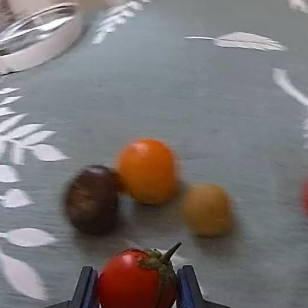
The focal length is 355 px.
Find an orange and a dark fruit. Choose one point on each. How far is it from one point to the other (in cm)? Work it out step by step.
Orange: at (148, 171), depth ≈ 20.2 cm
Dark fruit: at (92, 200), depth ≈ 19.9 cm
Difference across the image ≈ 3.6 cm
Depth difference = 20.2 - 19.9 = 0.3 cm
Distance = √(difference across the image² + depth difference²) = √(3.6² + 0.3²) = 3.6 cm
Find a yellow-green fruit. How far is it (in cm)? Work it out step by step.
Location: (207, 210)
Opposite edges: (203, 183), (210, 238)
Size in the image = √((210 - 203)² + (238 - 183)²) = 55 px
Physical size ≈ 2.9 cm
Depth = focal length · physical size / size in the image = 355 · 2.9 / 55 = 18.7 cm
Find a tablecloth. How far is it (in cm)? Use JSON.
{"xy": [199, 83], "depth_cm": 29.5}
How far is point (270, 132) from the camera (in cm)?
23.0
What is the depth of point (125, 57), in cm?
37.3
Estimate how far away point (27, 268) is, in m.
0.21
